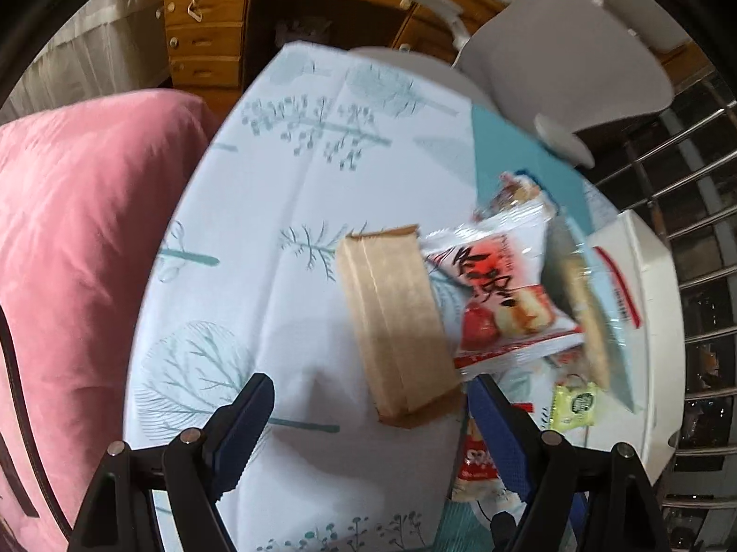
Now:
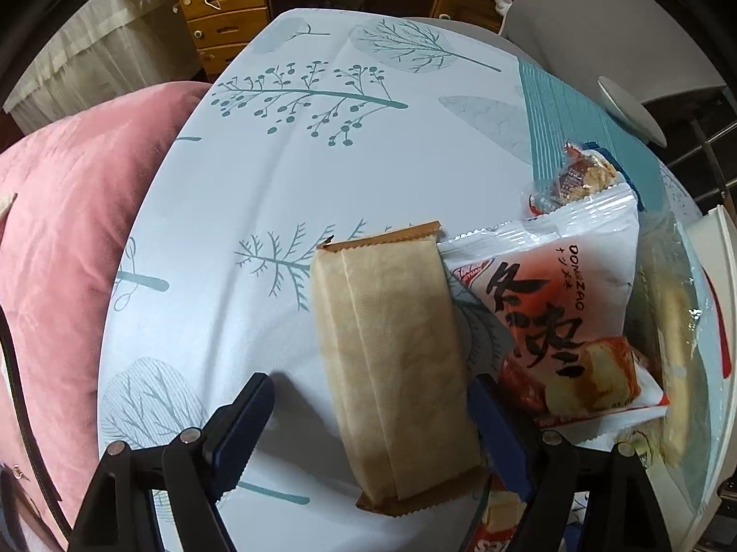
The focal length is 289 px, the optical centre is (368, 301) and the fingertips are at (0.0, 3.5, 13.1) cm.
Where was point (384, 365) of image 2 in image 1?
[392, 312]
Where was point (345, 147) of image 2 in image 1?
[351, 171]
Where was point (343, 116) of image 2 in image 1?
[348, 147]
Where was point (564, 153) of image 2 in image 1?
[500, 179]
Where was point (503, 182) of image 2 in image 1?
[456, 200]
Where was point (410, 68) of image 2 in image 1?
[392, 112]
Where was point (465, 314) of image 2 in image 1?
[435, 285]
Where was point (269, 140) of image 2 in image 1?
[295, 158]
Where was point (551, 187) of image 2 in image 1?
[490, 203]
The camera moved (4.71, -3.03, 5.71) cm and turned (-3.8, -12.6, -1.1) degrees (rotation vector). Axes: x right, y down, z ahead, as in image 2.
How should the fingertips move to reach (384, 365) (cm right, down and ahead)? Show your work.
Match in image 1: (392, 312)
Lens distortion: small
Corrected for the turn = (392, 312) rotated by (3.8, 12.6, 1.1) degrees = (458, 294)
Disparity in x = 458 - 384 = 74 px
Pixels from centre = 458 - 368 = 90 px
Depth = (focal length · move right - pixels from centre · move ahead) / disparity = (289 · 4.71 - 90 · 5.71) / 74 = (1361.19 - 513.9) / 74 = 847.29 / 74 = 11.4 cm
Right of the camera = (x - centre x) · depth / focal length = (384 - 368) · 11.4 / 289 = 0.6 cm
Down from the camera = (y - centre y) · depth / focal length = (365 - 301) · 11.4 / 289 = 2.5 cm
From the fingertips = (right, down, depth) - fingertips = (0.6, 2.5, 11.4) - (0.0, 3.5, 13.1) = (0.6, -1.0, -1.7) cm
Would closing now pinch that exact spot? maybe
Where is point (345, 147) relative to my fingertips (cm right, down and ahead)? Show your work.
Match in image 1: (351, 171)
Lens distortion: significant, but it mostly cancels in the depth
Corrected for the turn = (351, 171) rotated by (3.8, 12.6, 1.1) degrees = (418, 146)
Disparity in x = 418 - 345 = 73 px
Pixels from centre = 418 - 368 = 50 px
Depth = (focal length · move right - pixels from centre · move ahead) / disparity = (289 · 4.71 - 50 · 5.71) / 73 = (1361.19 - 285.5) / 73 = 1075.69 / 73 = 14.7 cm
Right of the camera ≈ -1.3 cm
Down from the camera ≈ -8.7 cm
From the fingertips = (right, down, depth) - fingertips = (-1.3, -8.7, 14.7) - (0.0, 3.5, 13.1) = (-1.3, -12.2, 1.6) cm
Would closing now pinch that exact spot? no
